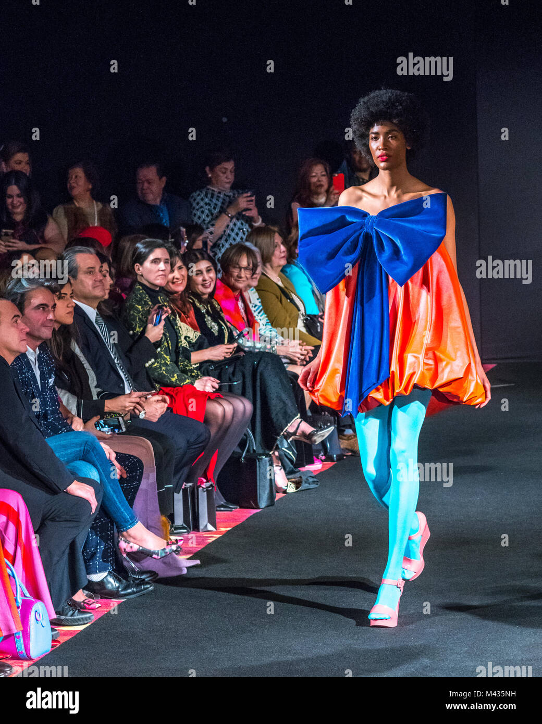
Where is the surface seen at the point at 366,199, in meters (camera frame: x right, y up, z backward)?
(0.29, 0.50, -3.10)

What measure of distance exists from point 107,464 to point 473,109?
307 inches

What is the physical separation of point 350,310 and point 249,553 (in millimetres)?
1181

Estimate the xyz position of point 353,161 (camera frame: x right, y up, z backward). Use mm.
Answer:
(632, 1542, -7699)

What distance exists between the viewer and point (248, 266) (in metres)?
5.21

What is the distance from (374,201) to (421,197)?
0.17m

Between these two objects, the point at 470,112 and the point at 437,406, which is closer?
the point at 437,406

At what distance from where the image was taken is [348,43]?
8.89 metres

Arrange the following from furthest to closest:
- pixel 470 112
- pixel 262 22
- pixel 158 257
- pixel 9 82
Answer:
pixel 470 112 > pixel 262 22 > pixel 9 82 > pixel 158 257

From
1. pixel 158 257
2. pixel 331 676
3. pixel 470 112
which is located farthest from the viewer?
pixel 470 112

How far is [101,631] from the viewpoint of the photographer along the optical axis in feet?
9.58

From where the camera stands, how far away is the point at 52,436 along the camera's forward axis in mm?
3271

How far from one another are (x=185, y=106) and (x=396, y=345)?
4853 mm

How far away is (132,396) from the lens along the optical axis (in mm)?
3766

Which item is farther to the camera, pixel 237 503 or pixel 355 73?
pixel 355 73

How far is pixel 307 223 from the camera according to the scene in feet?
10.3

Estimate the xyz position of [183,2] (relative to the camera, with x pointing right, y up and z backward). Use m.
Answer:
(-0.64, 2.63, -7.31)

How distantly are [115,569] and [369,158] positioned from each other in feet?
5.26

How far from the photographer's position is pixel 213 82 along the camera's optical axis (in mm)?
7613

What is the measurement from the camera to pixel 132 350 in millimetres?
4172

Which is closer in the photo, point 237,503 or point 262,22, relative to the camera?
point 237,503

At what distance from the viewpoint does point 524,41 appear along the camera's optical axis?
10148 mm

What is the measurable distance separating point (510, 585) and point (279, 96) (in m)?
5.89
